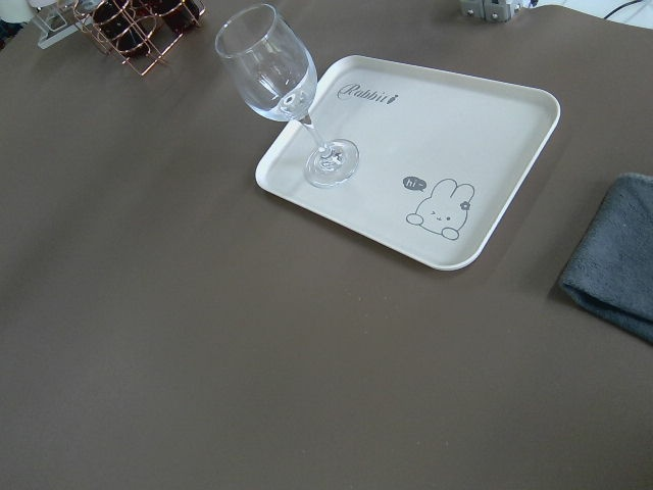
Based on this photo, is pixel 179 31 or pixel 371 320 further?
pixel 179 31

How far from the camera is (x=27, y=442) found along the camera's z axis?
56.4cm

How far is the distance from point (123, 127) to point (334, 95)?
0.40 meters

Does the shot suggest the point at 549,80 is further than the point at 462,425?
Yes

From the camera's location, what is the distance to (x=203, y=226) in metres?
0.61

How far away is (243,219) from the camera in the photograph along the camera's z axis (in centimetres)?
58.8

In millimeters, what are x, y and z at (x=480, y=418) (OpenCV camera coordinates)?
(123, 141, 380)

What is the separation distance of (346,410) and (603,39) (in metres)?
0.46

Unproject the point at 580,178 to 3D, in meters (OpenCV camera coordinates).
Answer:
(0.234, -0.061, 0.437)

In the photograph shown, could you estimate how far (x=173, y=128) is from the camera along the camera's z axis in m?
0.74

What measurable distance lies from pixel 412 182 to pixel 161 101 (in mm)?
500

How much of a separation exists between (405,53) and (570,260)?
0.35 meters

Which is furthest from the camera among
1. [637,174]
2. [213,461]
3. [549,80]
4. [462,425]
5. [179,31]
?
[179,31]

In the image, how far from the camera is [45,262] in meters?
0.72

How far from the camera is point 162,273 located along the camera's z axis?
603 millimetres

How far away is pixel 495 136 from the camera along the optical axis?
494 mm

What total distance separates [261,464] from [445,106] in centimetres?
42.2

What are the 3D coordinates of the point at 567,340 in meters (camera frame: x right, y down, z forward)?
(0.193, 0.078, 0.380)

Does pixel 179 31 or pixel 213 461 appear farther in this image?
pixel 179 31

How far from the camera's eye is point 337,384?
1.445ft

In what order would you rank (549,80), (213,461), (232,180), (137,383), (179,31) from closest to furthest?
(213,461) < (549,80) < (137,383) < (232,180) < (179,31)

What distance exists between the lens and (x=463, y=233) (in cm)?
45.8

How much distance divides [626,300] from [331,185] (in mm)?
316
